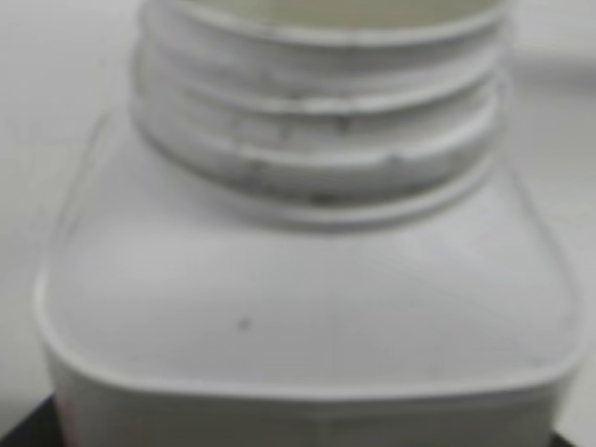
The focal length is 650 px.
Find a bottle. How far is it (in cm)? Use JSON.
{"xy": [305, 299], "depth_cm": 19.9}
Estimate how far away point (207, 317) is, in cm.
19.0
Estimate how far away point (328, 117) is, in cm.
28.9
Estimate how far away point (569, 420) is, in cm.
17.1
